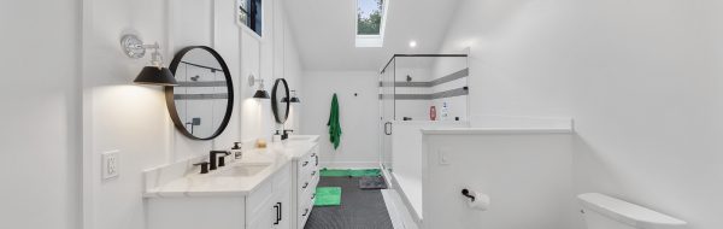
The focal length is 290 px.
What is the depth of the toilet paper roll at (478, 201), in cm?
175.3
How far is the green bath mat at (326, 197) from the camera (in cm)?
374.0
